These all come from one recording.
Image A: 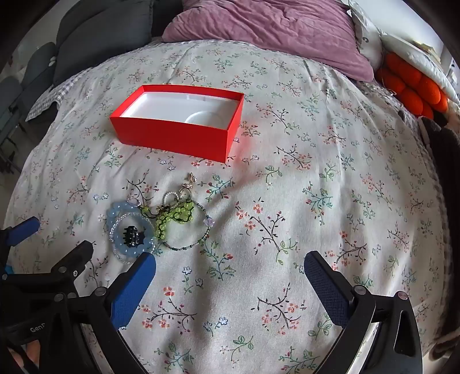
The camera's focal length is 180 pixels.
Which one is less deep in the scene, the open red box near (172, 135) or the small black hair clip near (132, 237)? the small black hair clip
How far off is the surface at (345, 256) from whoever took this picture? 6.9 inches
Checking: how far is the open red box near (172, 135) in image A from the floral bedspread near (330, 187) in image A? 8.6 inches
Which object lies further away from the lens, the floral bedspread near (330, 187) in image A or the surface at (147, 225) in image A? the floral bedspread near (330, 187) in image A
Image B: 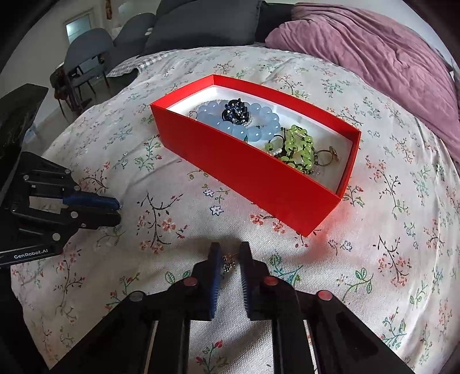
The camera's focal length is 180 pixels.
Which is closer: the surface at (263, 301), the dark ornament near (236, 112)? the surface at (263, 301)
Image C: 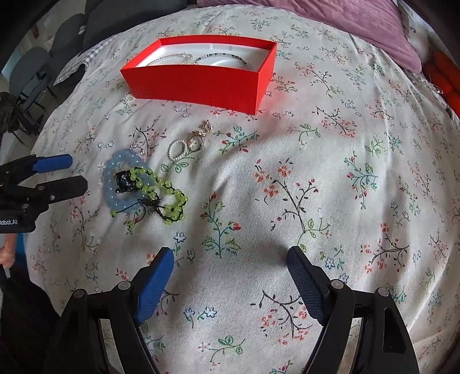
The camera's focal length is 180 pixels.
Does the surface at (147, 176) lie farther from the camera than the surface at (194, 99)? no
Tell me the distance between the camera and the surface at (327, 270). 4.5 inches
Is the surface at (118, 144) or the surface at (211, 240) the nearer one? the surface at (211, 240)
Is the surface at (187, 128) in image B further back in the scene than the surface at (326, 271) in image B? yes
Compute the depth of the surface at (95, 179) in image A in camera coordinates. 7.9 inches
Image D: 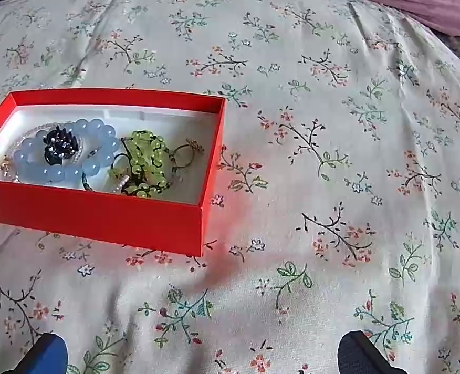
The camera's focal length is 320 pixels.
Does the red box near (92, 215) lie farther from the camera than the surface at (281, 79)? no
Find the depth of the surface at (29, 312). 6.4 inches
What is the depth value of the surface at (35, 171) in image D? 7.3 inches
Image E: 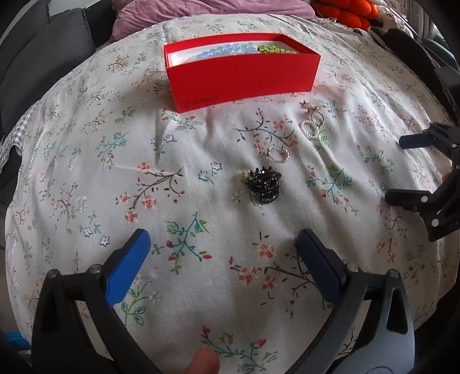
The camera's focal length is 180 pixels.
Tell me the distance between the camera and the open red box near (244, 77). 6.3 inches
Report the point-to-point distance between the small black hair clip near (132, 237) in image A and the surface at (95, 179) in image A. 4.6 inches
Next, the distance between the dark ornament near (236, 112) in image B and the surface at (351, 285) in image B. 6.5 inches
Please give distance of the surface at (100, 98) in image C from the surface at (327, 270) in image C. 15.5 inches
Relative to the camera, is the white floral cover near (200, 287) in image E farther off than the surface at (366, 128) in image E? no
